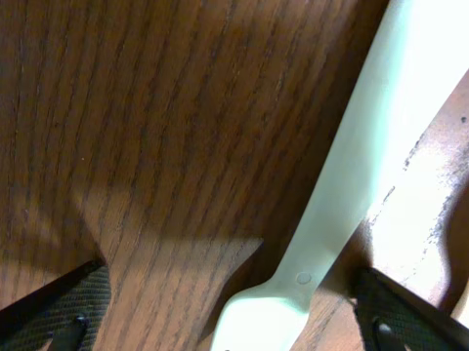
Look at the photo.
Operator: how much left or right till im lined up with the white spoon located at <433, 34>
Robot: Right 0.041m
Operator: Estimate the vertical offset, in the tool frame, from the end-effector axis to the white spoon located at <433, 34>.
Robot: Up 0.070m
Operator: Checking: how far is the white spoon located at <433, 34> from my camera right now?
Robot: 0.063m
